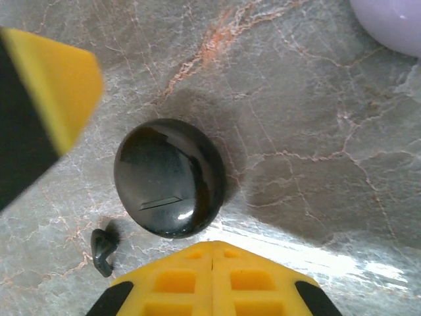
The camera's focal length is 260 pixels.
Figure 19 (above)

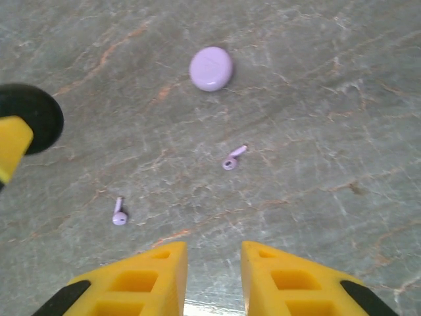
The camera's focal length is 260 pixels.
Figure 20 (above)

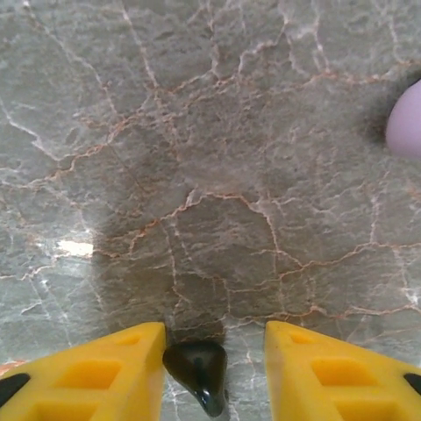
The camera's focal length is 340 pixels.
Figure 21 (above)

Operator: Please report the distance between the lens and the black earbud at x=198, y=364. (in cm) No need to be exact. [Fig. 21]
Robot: 9cm
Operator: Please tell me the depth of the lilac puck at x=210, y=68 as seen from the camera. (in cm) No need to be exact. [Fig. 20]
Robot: 28cm
